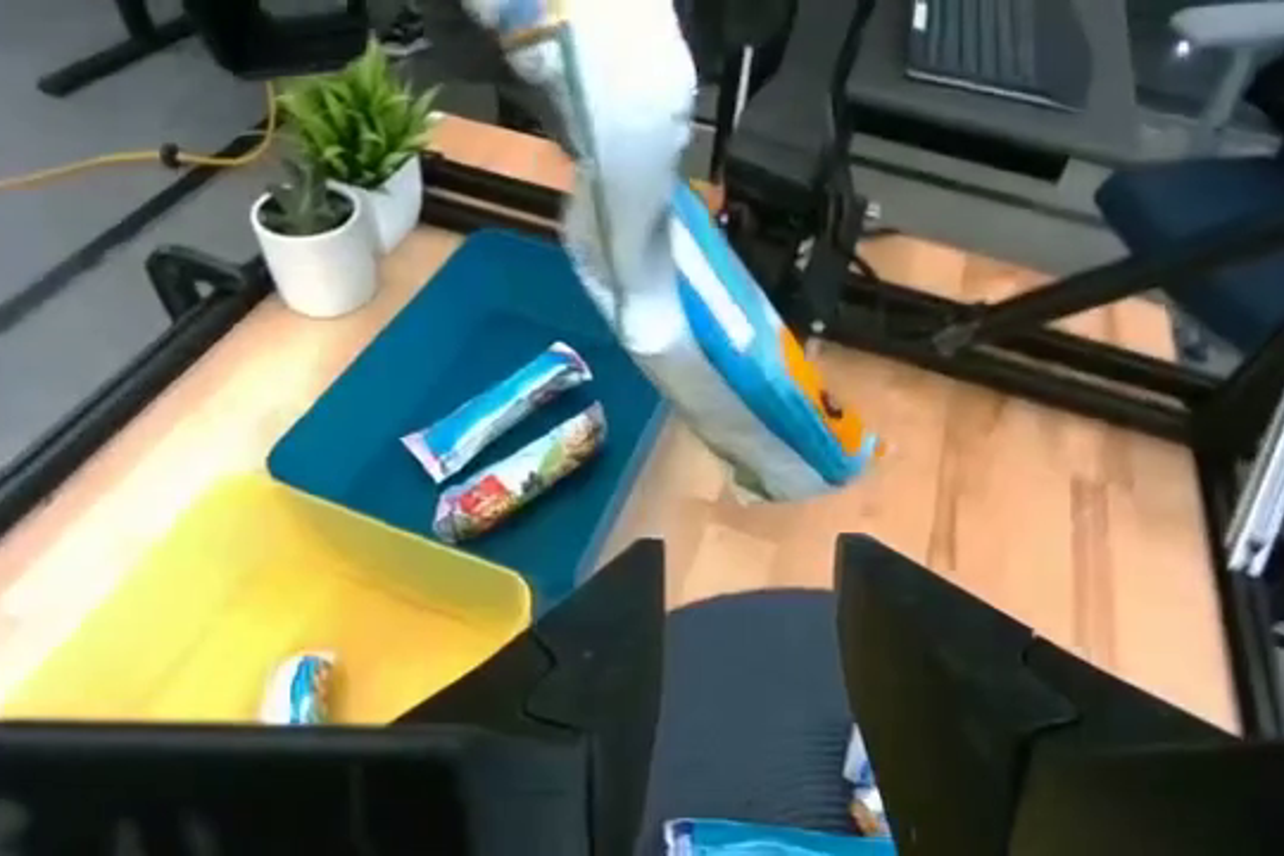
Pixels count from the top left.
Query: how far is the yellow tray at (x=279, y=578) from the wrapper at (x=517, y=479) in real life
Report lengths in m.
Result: 0.148 metres
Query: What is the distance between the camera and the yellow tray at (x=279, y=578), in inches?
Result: 17.6 inches
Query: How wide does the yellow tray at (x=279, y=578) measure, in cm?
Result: 10.7 centimetres
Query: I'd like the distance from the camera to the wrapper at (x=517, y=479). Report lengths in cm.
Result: 47.8 centimetres
